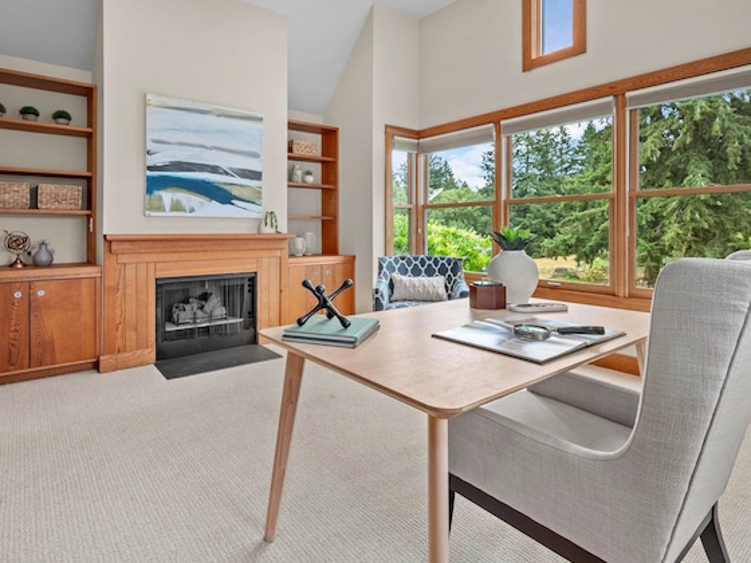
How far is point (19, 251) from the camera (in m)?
3.465
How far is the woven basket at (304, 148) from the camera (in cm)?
493.2
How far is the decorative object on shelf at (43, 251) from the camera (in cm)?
348.2
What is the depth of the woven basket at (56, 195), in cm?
360.0
